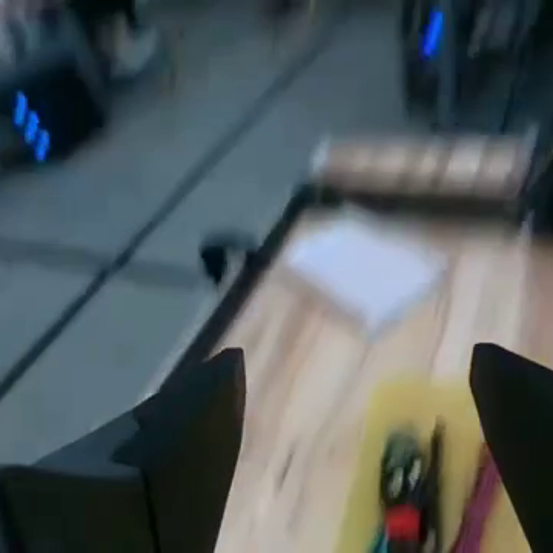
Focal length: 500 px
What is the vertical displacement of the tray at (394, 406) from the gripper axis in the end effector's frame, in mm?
down by 221
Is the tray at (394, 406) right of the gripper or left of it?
right
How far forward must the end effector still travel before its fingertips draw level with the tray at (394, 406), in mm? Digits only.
312
